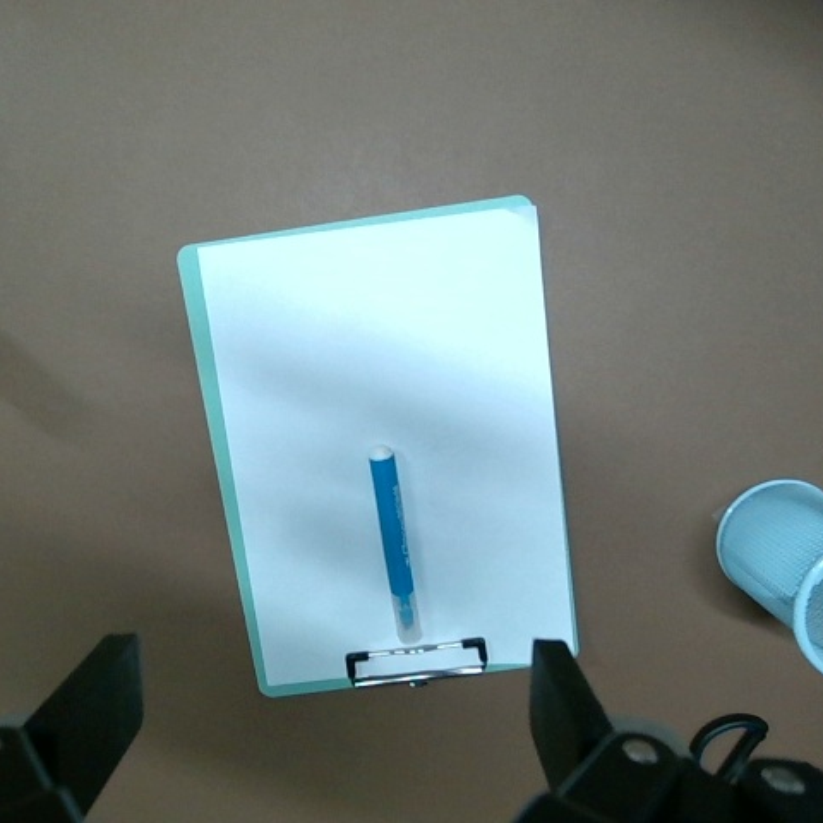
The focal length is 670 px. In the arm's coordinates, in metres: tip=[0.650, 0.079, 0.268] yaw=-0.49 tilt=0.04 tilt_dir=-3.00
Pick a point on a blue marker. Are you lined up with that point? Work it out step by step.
Blue marker: at (384, 470)
Where the gripper would land: (377, 452)
Offset right in the picture ≈ 0.005 m
Offset up in the picture ≈ -0.011 m
Picture right, in the arm's axes = (cos(yaw), sin(yaw)) = (cos(-0.49), sin(-0.49)) = (0.882, -0.471)
Picture up, in the arm's axes = (-sin(yaw), cos(yaw)) = (0.471, 0.882)
Move = offset right × picture right + offset up × picture up = 0.005 × (0.882, -0.471) + (-0.011) × (0.471, 0.882) = (-0.001, -0.012) m
Goal = tip + move = (0.650, 0.079) + (-0.001, -0.012) = (0.649, 0.067) m
Distance to move = √((-0.001)² + (-0.012)²) = 0.012 m
Lined up (within 0.02 m)? 0.012 < 0.02, so yes
